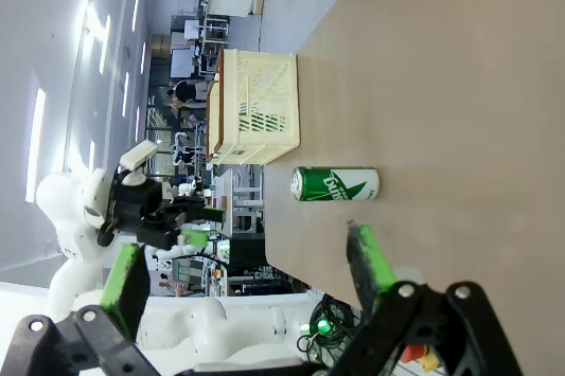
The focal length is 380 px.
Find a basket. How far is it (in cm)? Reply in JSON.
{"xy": [252, 96], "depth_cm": 95.1}
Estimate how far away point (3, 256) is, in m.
2.252
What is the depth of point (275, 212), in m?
1.173
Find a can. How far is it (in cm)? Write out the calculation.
Location: (313, 183)
Opposite edges: (290, 184), (378, 184)
Apparent size = 378 - 290 = 88 px
Real size ≈ 14.0 cm
Distance = focal length * real size / apparent size = 380 * 14.0 / 88 = 60.5 cm
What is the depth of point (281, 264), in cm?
106.4
